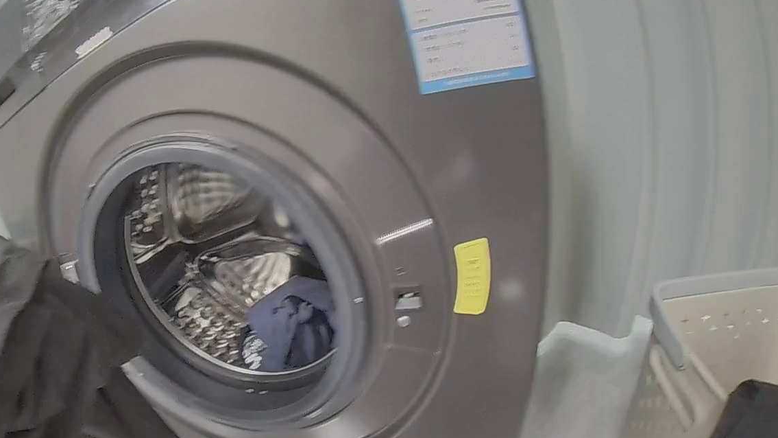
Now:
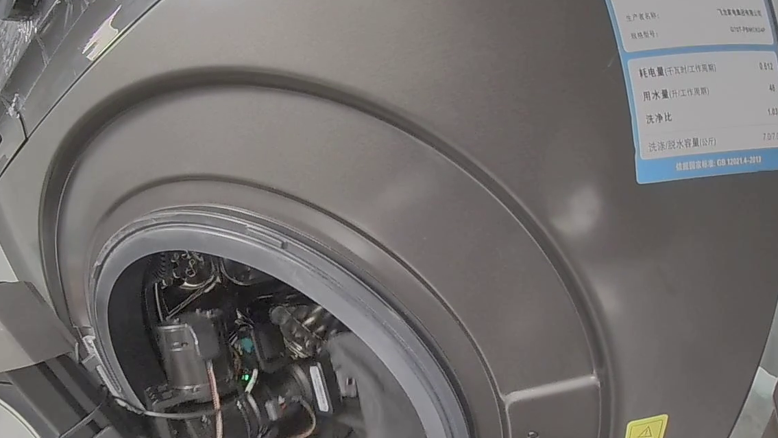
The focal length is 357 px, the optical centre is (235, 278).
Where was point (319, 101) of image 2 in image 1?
[258, 62]
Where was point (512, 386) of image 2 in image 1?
[379, 232]
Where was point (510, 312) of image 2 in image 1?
[369, 179]
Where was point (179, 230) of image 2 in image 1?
[164, 147]
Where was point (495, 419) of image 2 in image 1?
[372, 260]
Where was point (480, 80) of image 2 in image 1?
[339, 50]
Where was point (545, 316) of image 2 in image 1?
[389, 180]
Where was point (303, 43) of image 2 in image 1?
[251, 31]
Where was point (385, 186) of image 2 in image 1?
[293, 109]
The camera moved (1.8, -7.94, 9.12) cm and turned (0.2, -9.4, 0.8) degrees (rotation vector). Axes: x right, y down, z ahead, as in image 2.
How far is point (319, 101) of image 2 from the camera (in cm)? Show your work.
Same point in image 1: (258, 62)
Lens distortion: too large to triangulate
Estimated depth ≈ 12.0 cm
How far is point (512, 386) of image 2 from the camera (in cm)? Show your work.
Same point in image 1: (379, 232)
Lens distortion: too large to triangulate
Estimated depth ≈ 12.8 cm
